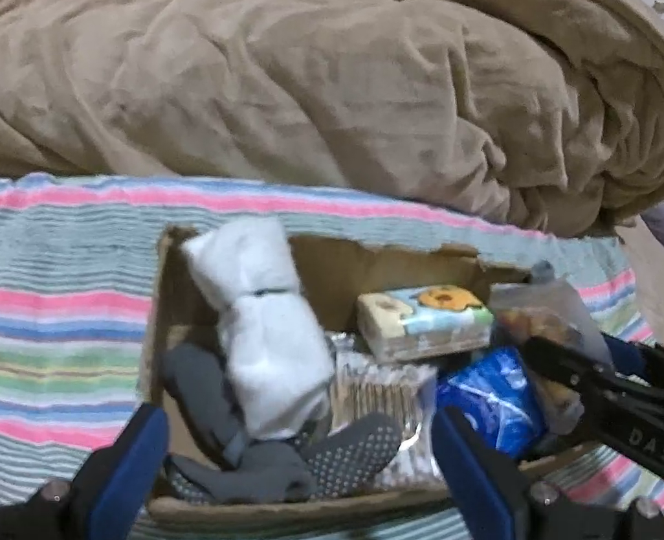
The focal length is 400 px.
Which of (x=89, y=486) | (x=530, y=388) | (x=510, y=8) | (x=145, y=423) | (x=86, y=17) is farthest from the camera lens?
(x=510, y=8)

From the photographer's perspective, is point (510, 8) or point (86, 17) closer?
point (86, 17)

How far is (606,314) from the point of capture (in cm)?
38.2

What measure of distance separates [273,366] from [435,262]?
0.409ft

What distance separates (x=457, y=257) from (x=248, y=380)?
5.71 inches

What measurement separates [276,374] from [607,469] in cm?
27.8

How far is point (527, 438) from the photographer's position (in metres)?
0.177

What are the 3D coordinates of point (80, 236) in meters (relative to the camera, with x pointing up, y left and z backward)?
(0.026, 0.161, -0.220)

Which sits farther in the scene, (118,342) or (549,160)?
(549,160)

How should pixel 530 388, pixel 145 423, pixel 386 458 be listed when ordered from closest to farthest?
pixel 145 423
pixel 386 458
pixel 530 388

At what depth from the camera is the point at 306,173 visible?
0.321 m

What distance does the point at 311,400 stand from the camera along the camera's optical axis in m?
0.142

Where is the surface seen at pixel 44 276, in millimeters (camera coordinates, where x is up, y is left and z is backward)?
(0, 175, -198)

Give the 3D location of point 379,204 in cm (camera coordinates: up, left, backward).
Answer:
(5.4, -3.9, -32.2)

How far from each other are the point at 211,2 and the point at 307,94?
6.48 inches

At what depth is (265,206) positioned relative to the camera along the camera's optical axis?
28.4cm

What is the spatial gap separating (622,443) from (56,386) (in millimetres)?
276

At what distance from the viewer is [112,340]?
0.652 feet

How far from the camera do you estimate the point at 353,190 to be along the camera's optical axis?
329 millimetres

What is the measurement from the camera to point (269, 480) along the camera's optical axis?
0.402ft

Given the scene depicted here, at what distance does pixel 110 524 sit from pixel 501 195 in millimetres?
433

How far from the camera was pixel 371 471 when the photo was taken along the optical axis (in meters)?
0.141

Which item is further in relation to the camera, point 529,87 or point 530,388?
point 529,87
